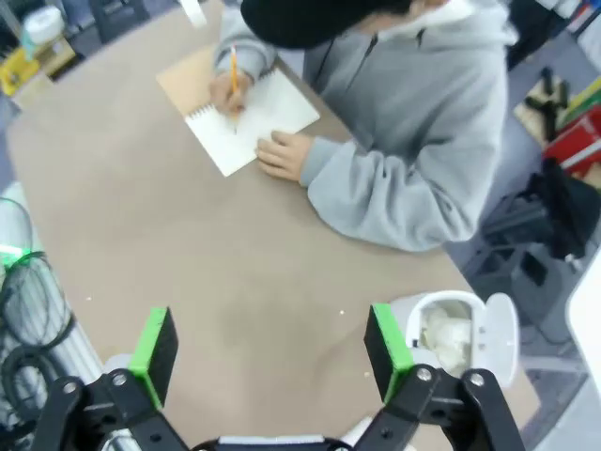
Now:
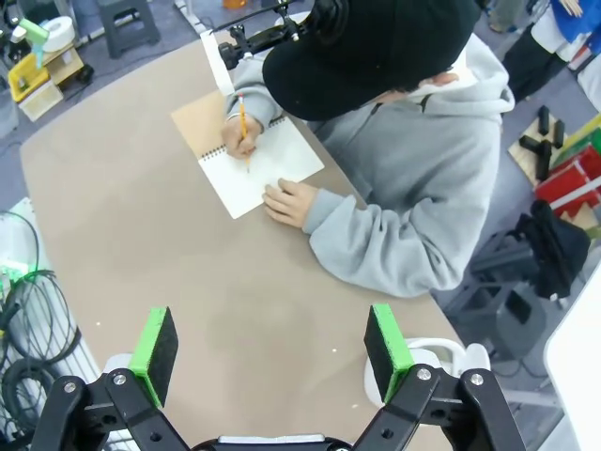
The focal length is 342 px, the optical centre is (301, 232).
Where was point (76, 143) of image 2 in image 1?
[62, 117]
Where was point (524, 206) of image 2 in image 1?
[533, 166]
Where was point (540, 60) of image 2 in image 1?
[539, 16]
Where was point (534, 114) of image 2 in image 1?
[538, 74]
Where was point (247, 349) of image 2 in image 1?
[246, 315]
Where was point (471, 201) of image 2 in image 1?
[480, 139]
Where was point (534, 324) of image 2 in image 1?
[550, 287]
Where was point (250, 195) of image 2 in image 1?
[241, 151]
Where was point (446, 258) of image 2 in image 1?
[457, 205]
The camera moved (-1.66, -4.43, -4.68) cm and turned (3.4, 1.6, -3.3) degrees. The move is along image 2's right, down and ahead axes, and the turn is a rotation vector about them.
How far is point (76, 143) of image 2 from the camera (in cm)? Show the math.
Same point in image 1: (62, 117)
Lens distortion: too large to triangulate
Estimated depth ≈ 62.2 cm
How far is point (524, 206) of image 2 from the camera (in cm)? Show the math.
Same point in image 1: (533, 166)
Lens distortion: too large to triangulate
Estimated depth ≈ 182.0 cm
